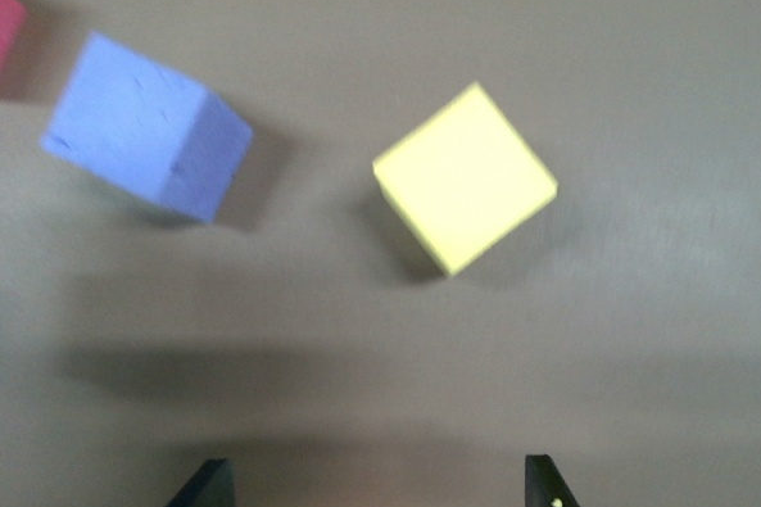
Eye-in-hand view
> If a sheet were pulled sideways across the picture so it covered the yellow block @ (x=463, y=180) before the purple block @ (x=135, y=122), which side would it come from, left or right?
right
> To make the yellow block @ (x=463, y=180) bump the purple block @ (x=135, y=122) by a sideways shove, should the shove go leftward or rightward, as the camera sees it?
leftward
